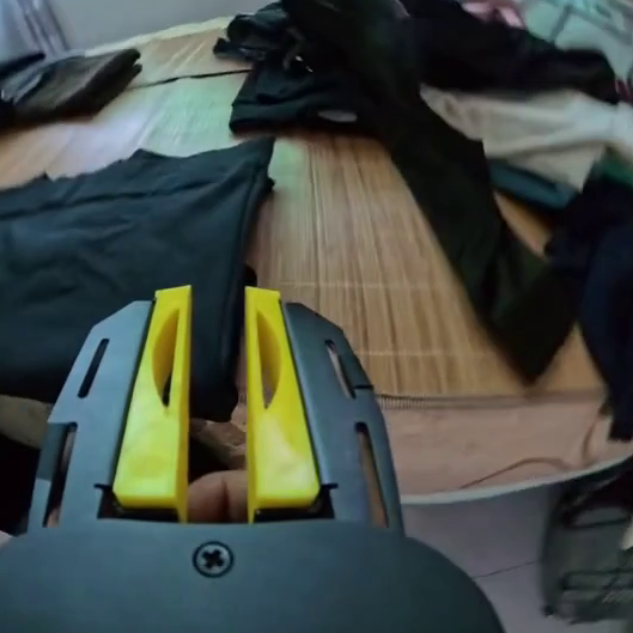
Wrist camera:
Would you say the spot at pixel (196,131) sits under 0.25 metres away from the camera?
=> no
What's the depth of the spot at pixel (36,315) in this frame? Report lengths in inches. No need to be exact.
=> 10 inches
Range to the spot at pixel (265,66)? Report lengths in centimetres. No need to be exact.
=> 62 centimetres
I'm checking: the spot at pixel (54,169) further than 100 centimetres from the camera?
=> no
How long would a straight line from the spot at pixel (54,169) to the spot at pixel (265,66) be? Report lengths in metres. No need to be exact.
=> 0.51 metres
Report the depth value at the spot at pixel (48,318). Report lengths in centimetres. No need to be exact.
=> 25 centimetres
